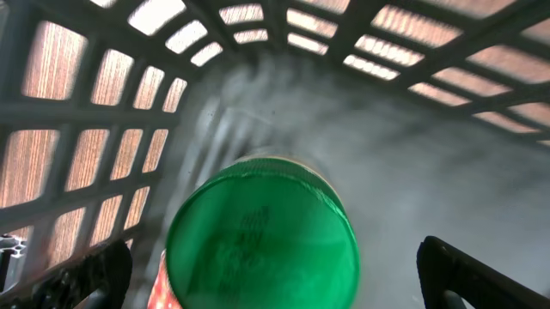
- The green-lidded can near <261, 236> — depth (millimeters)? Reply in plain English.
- Its depth is about 91 mm.
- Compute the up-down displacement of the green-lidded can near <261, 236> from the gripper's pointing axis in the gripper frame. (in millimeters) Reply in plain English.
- About 8 mm up.
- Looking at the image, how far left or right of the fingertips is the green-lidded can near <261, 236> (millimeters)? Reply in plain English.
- Approximately 4 mm to the left.
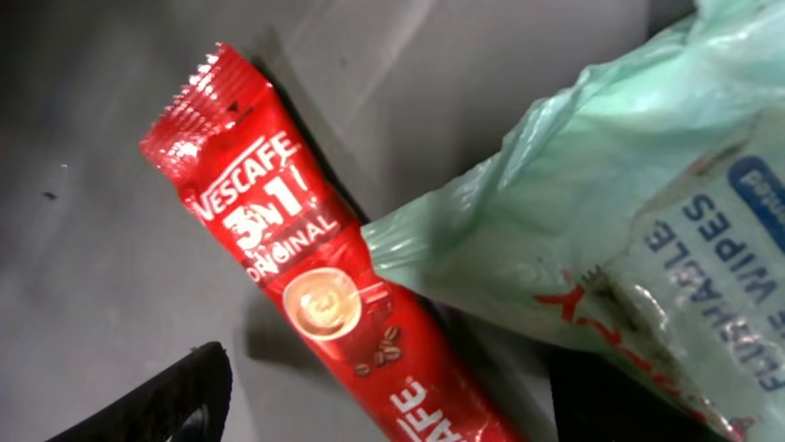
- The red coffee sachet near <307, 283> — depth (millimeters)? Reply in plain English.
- Its depth is about 87 mm.
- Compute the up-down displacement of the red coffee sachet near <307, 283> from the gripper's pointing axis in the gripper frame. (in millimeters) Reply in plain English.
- About 22 mm up.
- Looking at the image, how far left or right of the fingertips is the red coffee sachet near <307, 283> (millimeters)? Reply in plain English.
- Approximately 18 mm to the left.
